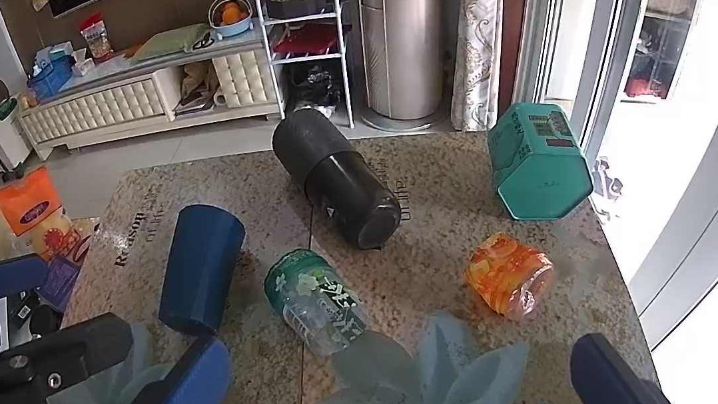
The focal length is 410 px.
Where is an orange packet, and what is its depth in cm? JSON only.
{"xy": [511, 273], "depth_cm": 33.1}
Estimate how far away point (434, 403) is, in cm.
32.1
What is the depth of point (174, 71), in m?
1.79
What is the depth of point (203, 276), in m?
0.35
